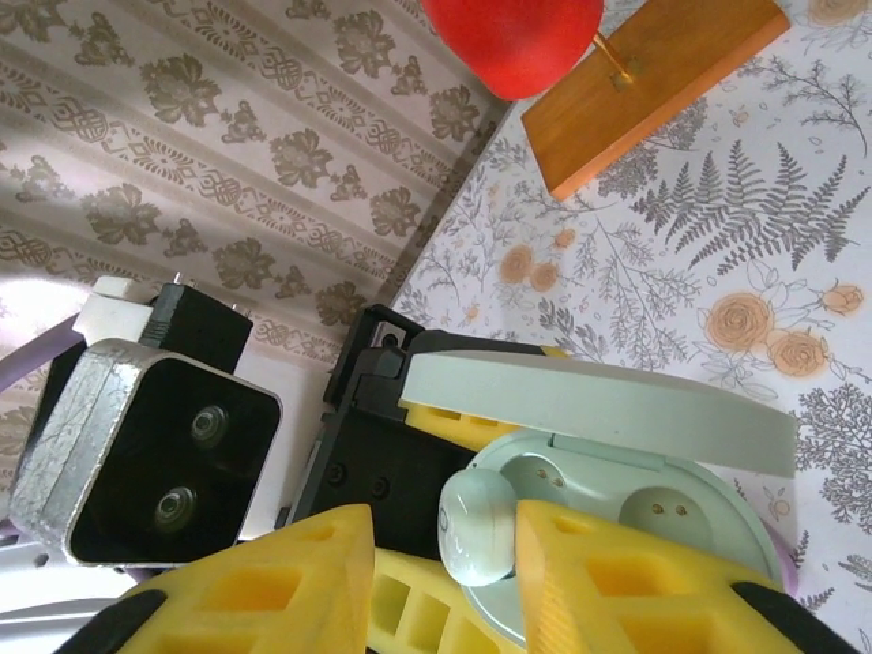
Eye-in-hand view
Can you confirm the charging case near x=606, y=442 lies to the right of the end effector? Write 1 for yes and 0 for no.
1

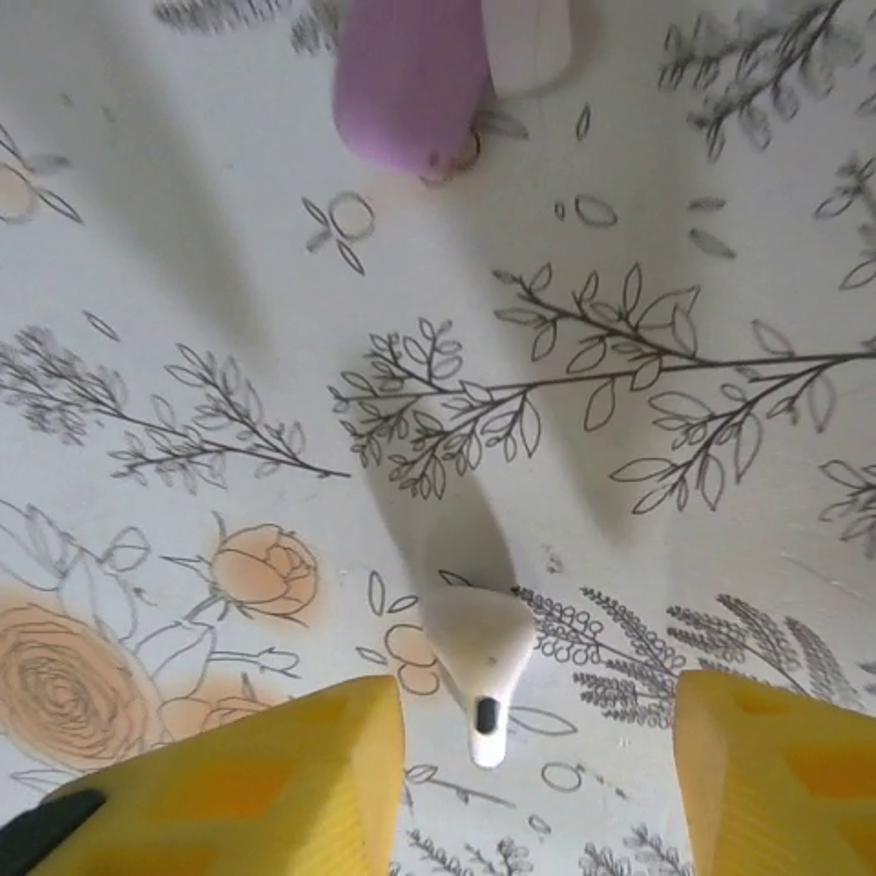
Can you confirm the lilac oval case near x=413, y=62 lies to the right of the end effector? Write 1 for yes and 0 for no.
0

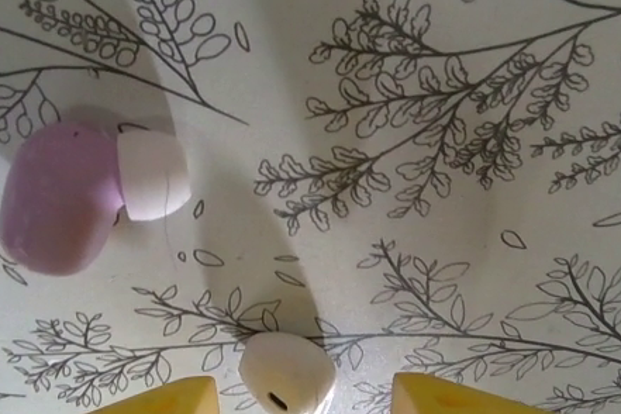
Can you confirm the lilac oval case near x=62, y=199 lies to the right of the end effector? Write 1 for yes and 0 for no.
0

